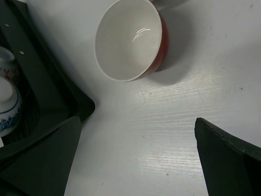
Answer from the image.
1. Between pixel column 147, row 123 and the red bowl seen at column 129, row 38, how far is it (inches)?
5.6
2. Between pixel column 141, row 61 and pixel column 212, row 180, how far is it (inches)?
9.6
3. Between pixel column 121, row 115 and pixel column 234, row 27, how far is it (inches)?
8.6
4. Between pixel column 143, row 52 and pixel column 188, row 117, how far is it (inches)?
5.0
